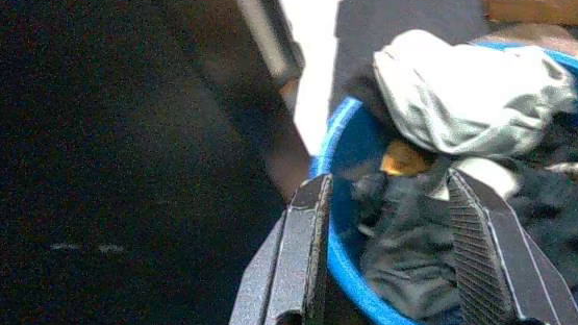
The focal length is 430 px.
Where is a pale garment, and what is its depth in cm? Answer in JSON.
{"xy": [463, 93], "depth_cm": 37.9}
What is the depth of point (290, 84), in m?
1.18
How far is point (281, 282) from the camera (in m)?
0.07
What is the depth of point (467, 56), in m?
0.41
